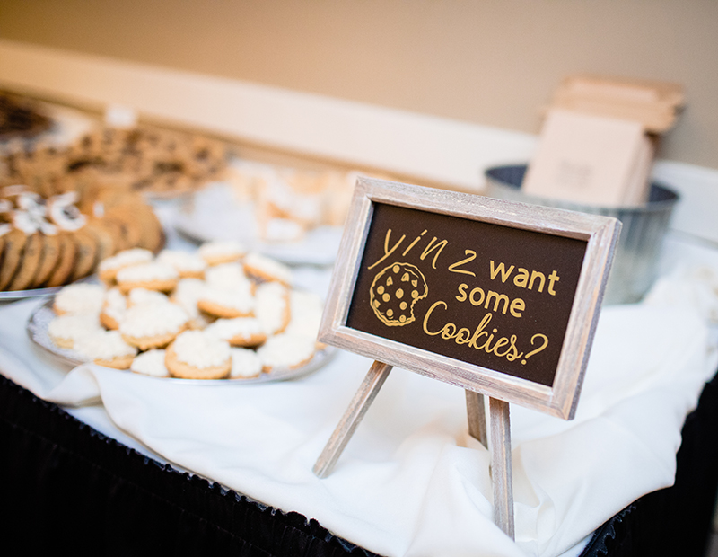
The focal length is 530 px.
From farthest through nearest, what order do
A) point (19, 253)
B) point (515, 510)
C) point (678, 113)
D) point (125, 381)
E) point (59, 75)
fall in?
point (59, 75), point (678, 113), point (19, 253), point (125, 381), point (515, 510)

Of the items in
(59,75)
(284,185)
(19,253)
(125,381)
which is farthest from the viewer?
(59,75)

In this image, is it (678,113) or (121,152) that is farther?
(121,152)

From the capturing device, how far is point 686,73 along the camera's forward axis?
140 cm

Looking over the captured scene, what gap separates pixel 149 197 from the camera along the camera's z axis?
1542mm

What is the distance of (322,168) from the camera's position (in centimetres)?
213

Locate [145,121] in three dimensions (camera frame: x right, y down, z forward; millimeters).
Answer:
(-991, -728, 2475)

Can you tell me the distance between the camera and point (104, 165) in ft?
5.87

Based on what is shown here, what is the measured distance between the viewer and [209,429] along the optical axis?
0.74 metres

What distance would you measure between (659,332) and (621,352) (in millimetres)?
105

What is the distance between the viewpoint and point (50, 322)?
0.89 meters

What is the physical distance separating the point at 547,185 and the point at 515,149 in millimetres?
464

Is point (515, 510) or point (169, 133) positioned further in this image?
point (169, 133)

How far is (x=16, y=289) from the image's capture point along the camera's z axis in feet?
3.26

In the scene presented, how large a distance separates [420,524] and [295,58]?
186cm

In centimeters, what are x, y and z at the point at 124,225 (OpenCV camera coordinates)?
(-54, -12, 122)

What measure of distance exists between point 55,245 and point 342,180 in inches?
33.9

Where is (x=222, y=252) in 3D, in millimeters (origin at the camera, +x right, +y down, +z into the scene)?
(-297, -56, 1157)

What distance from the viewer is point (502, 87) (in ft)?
5.50

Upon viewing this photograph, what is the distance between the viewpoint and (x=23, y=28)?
108 inches

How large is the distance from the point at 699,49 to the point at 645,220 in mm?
625

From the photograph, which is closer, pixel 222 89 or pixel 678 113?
pixel 678 113

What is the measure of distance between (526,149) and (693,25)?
51cm
